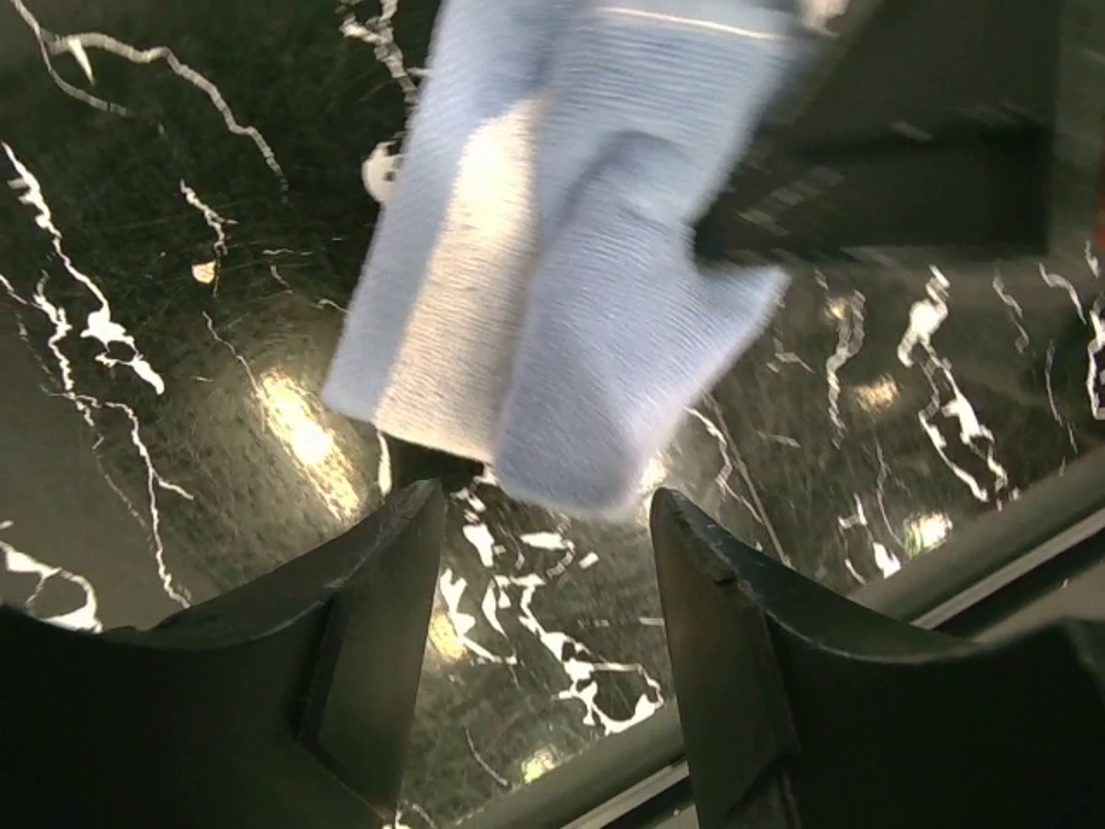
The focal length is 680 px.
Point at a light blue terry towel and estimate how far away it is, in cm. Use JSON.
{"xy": [539, 329], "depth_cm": 16.2}
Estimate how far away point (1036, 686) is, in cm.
3.9
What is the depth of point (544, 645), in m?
0.224
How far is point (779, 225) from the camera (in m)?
0.143
